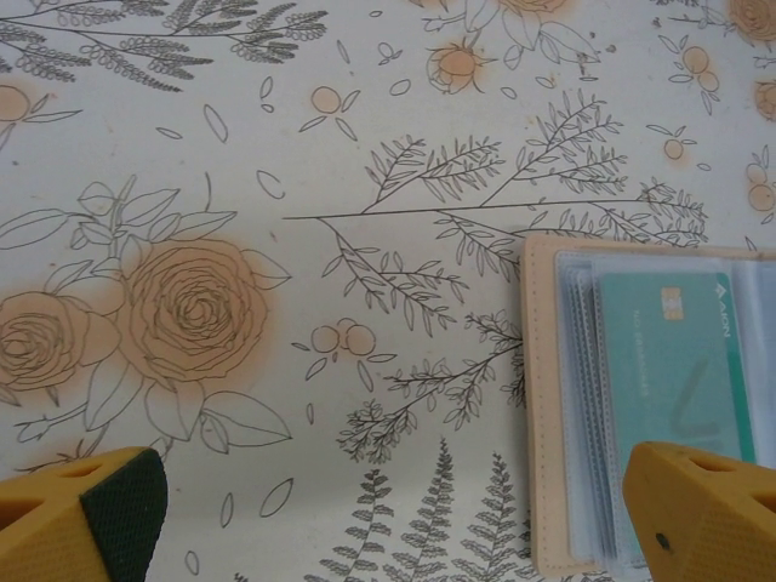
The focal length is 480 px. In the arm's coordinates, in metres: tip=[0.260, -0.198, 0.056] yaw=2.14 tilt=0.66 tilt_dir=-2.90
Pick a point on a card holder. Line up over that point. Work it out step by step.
Card holder: at (588, 418)
Going straight down, the gripper lands at: (353, 439)
Gap right in the image ≈ 0.073 m
Gap up in the image ≈ 0.003 m
Image right, in the arm's axes = (cos(yaw), sin(yaw)) = (cos(2.14), sin(2.14)) = (-0.539, 0.842)
Image up, in the arm's axes = (-sin(yaw), cos(yaw)) = (-0.842, -0.539)
Move = gap right × image right + gap up × image up = 0.073 × (-0.539, 0.842) + 0.003 × (-0.842, -0.539) = (-0.042, 0.060) m
New position = tip + move = (0.260, -0.198) + (-0.042, 0.060) = (0.218, -0.138) m
Distance to move = √((-0.042)² + 0.060²) = 0.073 m
Lined up before the move (within 0.02 m)? 0.073 ≥ 0.02, so no
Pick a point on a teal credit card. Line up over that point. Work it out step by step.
Teal credit card: at (677, 387)
Going straight down, the gripper lands at: (353, 439)
Gap right in the image ≈ 0.104 m
Gap up in the image ≈ 0.012 m
Image right, in the arm's axes = (cos(yaw), sin(yaw)) = (cos(2.14), sin(2.14)) = (-0.539, 0.842)
Image up, in the arm's axes = (-sin(yaw), cos(yaw)) = (-0.842, -0.539)
Move = gap right × image right + gap up × image up = 0.104 × (-0.539, 0.842) + 0.012 × (-0.842, -0.539) = (-0.066, 0.081) m
New position = tip + move = (0.260, -0.198) + (-0.066, 0.081) = (0.194, -0.117) m
Distance to move = √((-0.066)² + 0.081²) = 0.104 m
Lined up before the move (within 0.02 m)? 0.104 ≥ 0.02, so no
